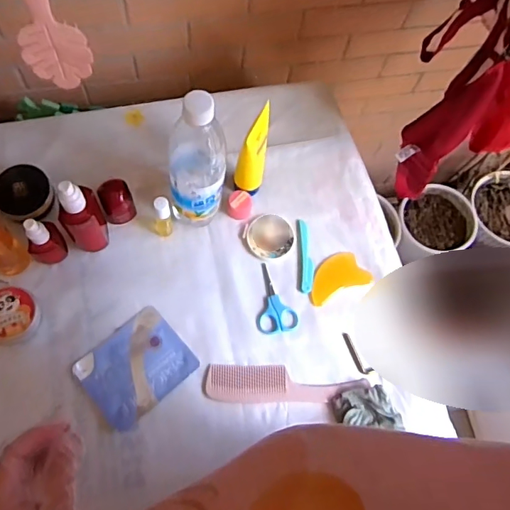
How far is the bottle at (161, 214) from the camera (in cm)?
62.2
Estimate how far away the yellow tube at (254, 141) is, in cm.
62.0
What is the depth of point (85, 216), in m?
0.56
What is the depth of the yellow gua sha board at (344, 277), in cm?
64.2
